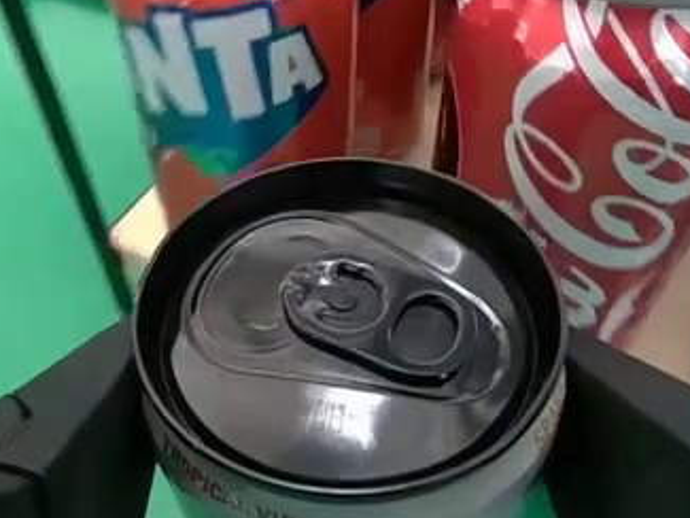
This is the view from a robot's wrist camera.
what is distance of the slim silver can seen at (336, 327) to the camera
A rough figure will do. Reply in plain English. About 87 mm from the camera.
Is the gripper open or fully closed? The gripper is open, with its black fingers on either side of the nearest object.
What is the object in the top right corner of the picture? A red Coca-Cola can
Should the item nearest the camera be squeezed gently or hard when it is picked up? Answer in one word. Gently
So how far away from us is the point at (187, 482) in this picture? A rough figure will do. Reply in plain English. Roughly 81 mm from the viewpoint.
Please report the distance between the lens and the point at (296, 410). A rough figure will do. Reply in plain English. Maybe 81 mm.
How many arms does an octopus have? An octopus has eight arms.
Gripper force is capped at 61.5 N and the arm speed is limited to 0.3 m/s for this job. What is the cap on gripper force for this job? The gripper force is capped at 61.5 N.
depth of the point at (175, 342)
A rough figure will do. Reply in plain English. Looks like 88 mm.
